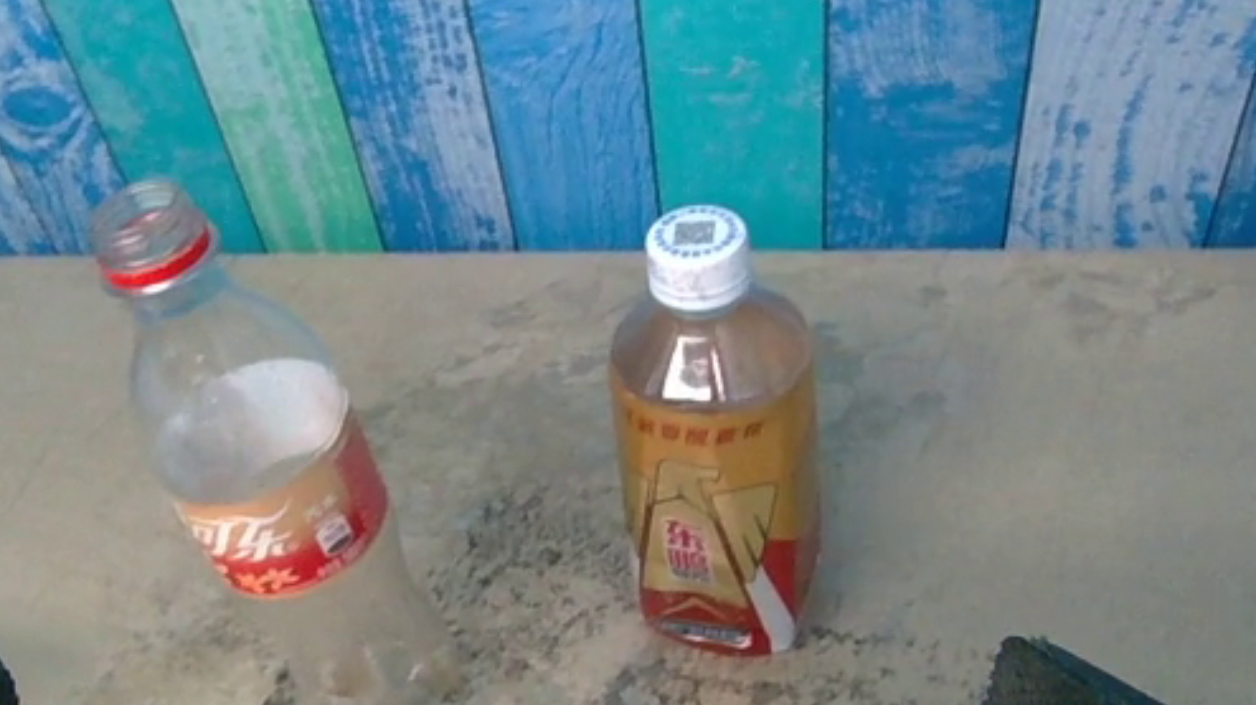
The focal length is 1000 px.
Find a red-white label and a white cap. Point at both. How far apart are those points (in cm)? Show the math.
Red-white label: at (277, 500), depth ≈ 28.5 cm
White cap: at (699, 254), depth ≈ 28.5 cm
Offset across the image ≈ 13.9 cm
Depth offset = 28.5 - 28.5 = 0.0 cm
Total distance = √(offset across the image² + depth offset²) = √(13.9² + 0.0²) = 13.9 cm
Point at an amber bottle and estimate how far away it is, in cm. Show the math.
Position in the image: (711, 442)
Opposite edges: (617, 437), (815, 427)
Apparent size = √((815 - 617)² + (437 - 427)²) = 198 px
True size ≈ 6.3 cm
Depth = focal length × true size / apparent size = 1000 × 6.3 / 198 = 31.8 cm
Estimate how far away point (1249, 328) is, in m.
0.46
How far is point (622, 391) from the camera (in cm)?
31.7
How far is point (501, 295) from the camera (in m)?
0.60
